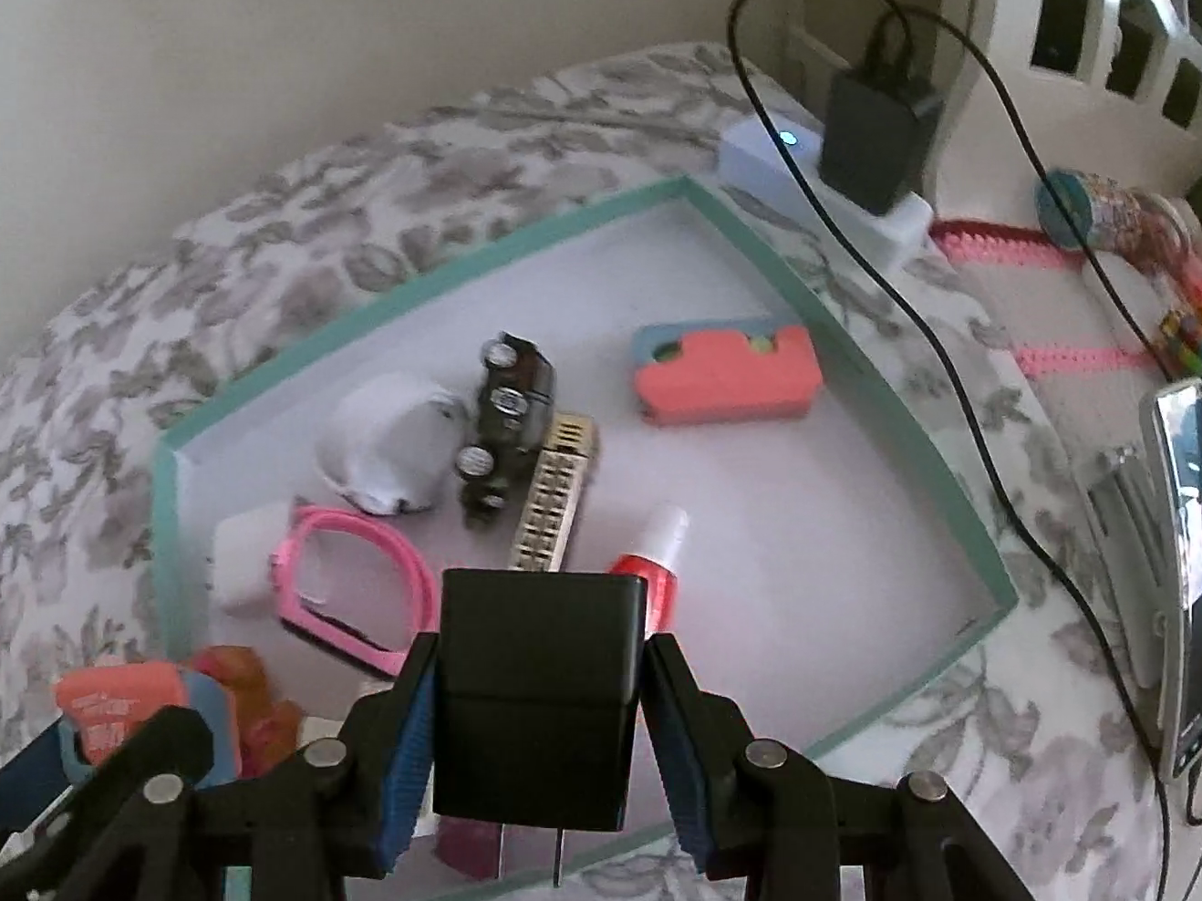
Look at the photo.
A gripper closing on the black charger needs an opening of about 4 cm.
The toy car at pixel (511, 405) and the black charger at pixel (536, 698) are 12 cm apart.
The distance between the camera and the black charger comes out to 10 cm.
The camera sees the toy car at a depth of 19 cm.
